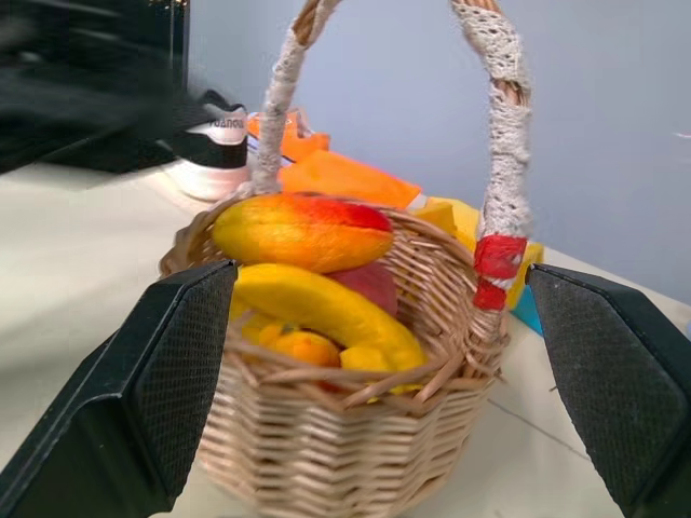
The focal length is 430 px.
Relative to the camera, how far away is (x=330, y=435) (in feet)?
0.586

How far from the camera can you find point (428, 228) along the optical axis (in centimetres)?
29.5

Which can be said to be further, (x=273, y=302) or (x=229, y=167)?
(x=229, y=167)

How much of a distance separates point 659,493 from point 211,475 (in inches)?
8.13

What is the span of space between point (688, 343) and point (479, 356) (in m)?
0.138

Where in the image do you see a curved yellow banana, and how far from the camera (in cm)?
[324,313], 25.7 cm

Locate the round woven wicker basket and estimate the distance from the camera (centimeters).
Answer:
[324,432], 17.8 centimeters

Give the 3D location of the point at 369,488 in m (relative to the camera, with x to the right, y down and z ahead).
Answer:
(0.015, 0.109, 0.199)

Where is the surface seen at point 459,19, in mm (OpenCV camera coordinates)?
(47, -92, 163)

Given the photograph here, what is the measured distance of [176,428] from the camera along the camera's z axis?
6.7 centimetres

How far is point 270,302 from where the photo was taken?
24.4cm

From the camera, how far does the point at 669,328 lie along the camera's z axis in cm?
6.6

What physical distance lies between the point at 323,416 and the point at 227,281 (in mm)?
99

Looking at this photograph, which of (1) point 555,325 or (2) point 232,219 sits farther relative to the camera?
(2) point 232,219

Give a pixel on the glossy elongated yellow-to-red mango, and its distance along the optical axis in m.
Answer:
(302,231), 0.254 m

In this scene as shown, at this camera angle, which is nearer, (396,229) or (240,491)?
(240,491)

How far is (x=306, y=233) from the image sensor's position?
255mm

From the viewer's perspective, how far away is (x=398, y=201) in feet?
1.834

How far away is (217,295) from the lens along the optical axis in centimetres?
9.0

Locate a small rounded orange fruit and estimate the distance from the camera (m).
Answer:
(305, 348), 0.236 m

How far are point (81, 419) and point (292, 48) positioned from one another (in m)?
0.241
